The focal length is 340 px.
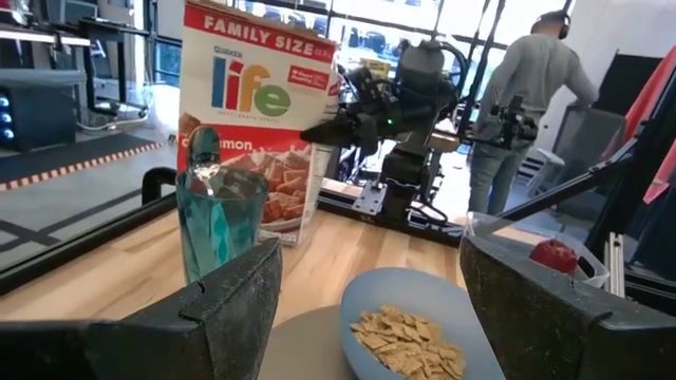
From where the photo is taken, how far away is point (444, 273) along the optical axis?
0.563 m

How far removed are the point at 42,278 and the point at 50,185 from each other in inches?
99.24

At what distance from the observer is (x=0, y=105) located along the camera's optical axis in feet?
8.394

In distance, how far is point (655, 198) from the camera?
2.707 metres

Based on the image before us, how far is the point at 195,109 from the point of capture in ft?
1.465

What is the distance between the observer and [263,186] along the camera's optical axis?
1.178ft

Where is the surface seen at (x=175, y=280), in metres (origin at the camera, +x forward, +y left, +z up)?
(0.427, 0.208, -0.109)

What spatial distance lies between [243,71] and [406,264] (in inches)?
15.09

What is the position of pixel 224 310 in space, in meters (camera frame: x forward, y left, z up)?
(0.065, 0.022, -0.022)

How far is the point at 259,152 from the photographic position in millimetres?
483

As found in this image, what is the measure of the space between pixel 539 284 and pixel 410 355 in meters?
0.301

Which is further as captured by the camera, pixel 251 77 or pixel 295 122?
pixel 295 122

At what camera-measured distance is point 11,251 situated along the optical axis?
163.2 centimetres

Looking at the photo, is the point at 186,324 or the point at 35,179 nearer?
the point at 186,324

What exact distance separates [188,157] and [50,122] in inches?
135.92

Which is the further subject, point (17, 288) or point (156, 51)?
point (156, 51)

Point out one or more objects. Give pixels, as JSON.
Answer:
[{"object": "person", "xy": [528, 95]}]

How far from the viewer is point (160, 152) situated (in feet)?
10.743
